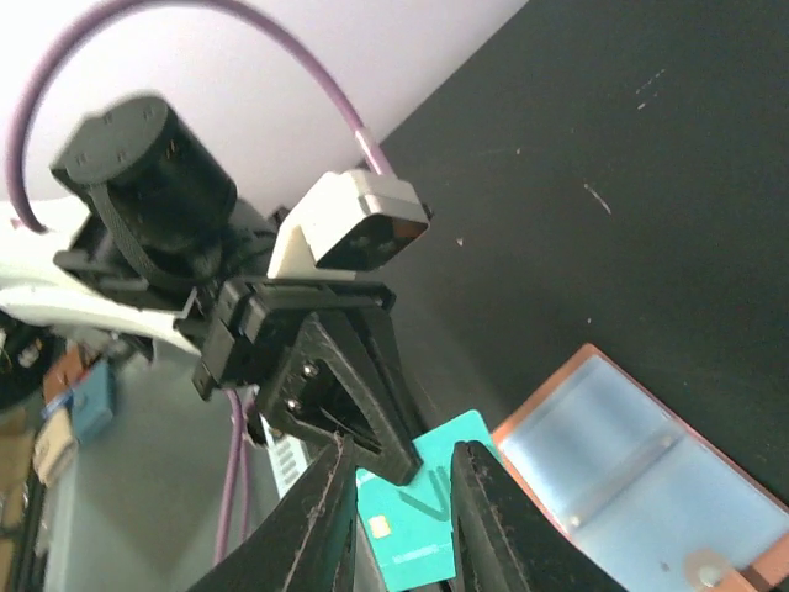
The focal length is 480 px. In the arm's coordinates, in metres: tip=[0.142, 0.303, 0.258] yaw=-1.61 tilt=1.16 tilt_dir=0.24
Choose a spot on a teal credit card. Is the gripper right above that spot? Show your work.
Teal credit card: at (407, 518)
Going straight down, the gripper lands at: (640, 579)
Offset right in the image ≈ -0.065 m
Offset up in the image ≈ 0.015 m
Image right, in the arm's axes = (cos(yaw), sin(yaw)) = (cos(-1.61), sin(-1.61)) = (-0.039, -0.999)
Image up, in the arm's axes = (-sin(yaw), cos(yaw)) = (0.999, -0.039)
Move = offset right * image right + offset up * image up = -0.065 * (-0.039, -0.999) + 0.015 * (0.999, -0.039) = (0.018, 0.064) m
Goal = tip + move = (0.142, 0.303) + (0.018, 0.064) = (0.160, 0.367) m
Distance to move = sqrt(0.018^2 + 0.064^2) = 0.066 m
Lined up (within 0.02 m)? 0.066 >= 0.02, so no
